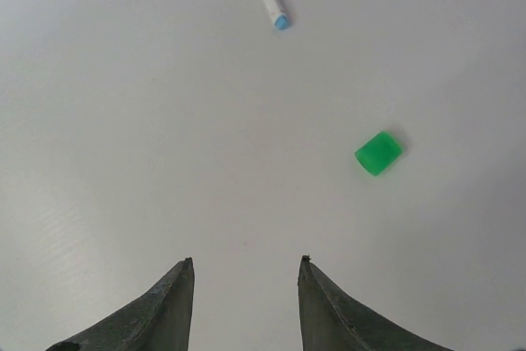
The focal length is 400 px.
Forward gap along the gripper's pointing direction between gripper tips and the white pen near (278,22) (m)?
0.284

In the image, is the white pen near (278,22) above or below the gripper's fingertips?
above

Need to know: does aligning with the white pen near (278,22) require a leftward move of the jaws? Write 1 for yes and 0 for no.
0

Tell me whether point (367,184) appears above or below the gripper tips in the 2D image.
above

